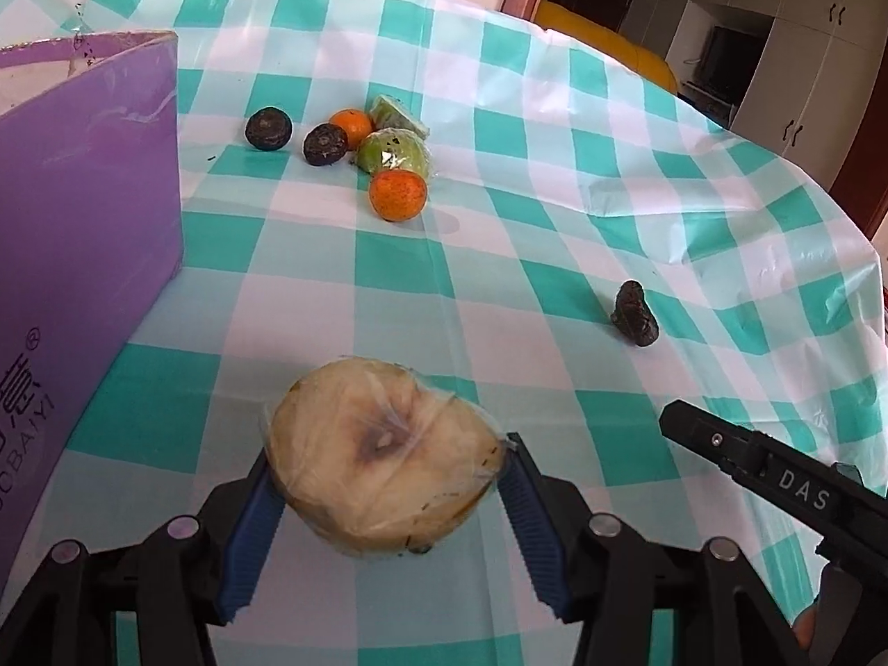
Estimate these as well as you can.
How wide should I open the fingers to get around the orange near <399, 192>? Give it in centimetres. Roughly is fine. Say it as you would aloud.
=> Four centimetres.
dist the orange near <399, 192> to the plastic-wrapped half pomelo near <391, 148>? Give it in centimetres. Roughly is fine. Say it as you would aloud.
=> Seven centimetres.
